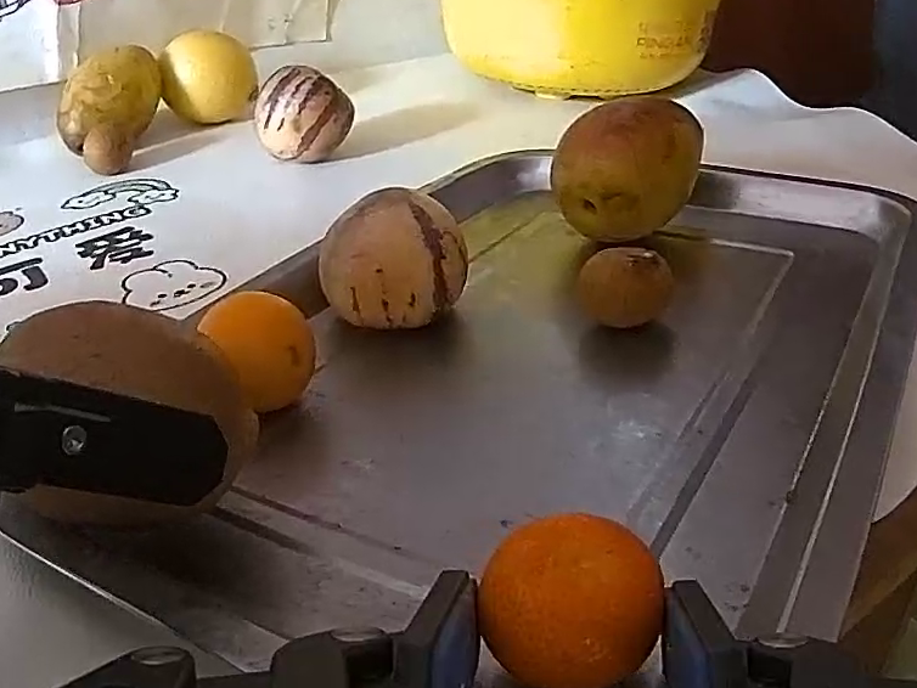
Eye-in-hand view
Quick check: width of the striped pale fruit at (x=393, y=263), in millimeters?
Around 46 mm across.

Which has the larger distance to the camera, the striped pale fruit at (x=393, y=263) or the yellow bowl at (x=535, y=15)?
The yellow bowl is further away.

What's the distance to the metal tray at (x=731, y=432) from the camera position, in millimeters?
The camera is 234 mm from the metal tray at (x=731, y=432).

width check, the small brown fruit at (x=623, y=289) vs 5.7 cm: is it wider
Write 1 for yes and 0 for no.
0

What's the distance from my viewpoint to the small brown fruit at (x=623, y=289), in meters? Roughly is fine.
The small brown fruit at (x=623, y=289) sits about 0.27 m away.

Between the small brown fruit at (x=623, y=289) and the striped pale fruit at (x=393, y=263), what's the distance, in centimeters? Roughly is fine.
Close to 7 cm.

